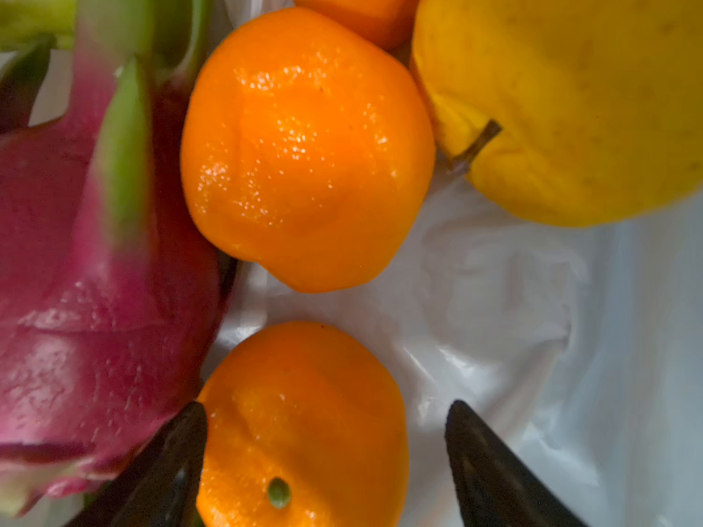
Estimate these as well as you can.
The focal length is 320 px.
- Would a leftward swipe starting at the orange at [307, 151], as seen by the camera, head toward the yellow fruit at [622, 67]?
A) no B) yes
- A) no
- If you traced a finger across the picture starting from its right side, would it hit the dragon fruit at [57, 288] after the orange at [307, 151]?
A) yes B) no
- A) yes
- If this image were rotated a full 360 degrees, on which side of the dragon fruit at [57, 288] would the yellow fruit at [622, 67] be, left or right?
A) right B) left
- A) right
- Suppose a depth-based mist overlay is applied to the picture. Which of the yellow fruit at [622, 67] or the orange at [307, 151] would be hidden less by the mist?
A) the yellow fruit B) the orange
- A) the yellow fruit
